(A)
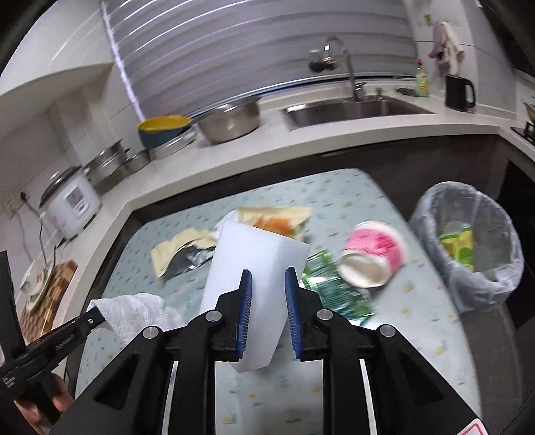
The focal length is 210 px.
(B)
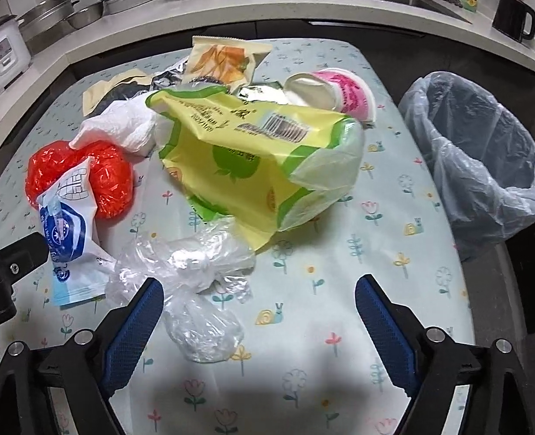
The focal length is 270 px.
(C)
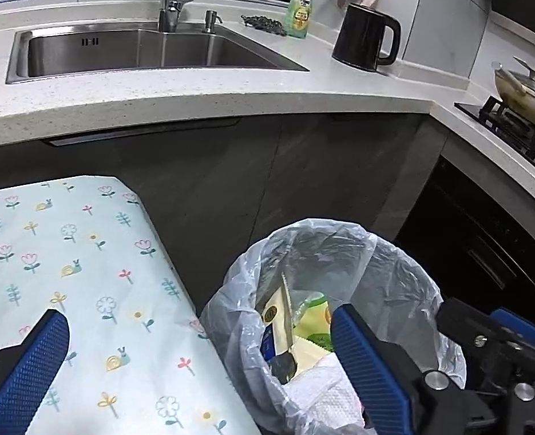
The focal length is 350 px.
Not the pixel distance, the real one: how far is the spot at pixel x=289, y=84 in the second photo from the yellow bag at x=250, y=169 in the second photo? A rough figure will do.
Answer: 4 in
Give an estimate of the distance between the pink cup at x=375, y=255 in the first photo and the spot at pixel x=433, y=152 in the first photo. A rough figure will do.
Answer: 23 in
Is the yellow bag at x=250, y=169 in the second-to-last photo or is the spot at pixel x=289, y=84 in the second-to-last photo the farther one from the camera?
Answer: the spot at pixel x=289, y=84 in the second-to-last photo
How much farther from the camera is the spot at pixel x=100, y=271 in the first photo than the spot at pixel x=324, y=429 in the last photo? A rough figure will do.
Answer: 7 in
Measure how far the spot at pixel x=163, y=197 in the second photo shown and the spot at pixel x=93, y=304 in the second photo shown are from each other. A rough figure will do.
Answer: 5 in
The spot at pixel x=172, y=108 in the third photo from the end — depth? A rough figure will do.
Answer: 36 in
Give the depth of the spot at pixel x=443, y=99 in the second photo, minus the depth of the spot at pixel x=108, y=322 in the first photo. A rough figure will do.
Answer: 7 in
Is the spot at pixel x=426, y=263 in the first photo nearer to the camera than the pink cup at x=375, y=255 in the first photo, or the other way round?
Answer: the pink cup at x=375, y=255 in the first photo
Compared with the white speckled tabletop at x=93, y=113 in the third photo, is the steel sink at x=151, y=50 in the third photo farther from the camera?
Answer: yes
